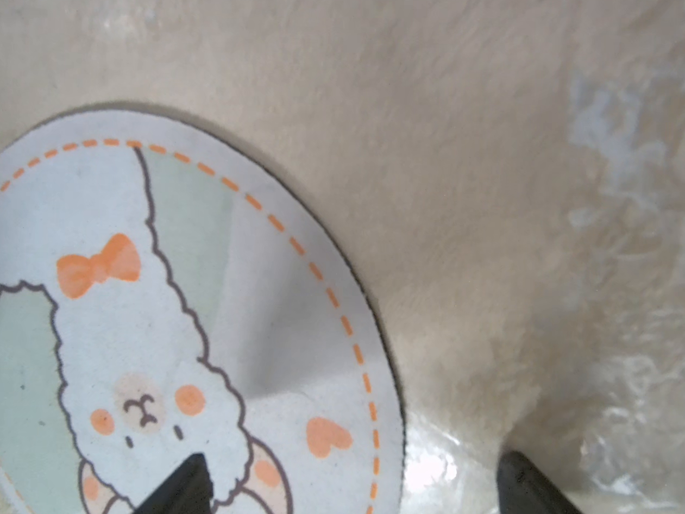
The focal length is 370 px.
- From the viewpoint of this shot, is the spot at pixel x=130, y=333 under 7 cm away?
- nope
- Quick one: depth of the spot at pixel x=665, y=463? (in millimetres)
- 76 mm
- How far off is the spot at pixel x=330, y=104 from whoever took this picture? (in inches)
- 3.4 in
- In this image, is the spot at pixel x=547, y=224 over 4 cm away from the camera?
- yep
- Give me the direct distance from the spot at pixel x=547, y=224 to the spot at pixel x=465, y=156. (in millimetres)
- 22 mm
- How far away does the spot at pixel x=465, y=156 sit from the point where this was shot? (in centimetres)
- 7.9 cm
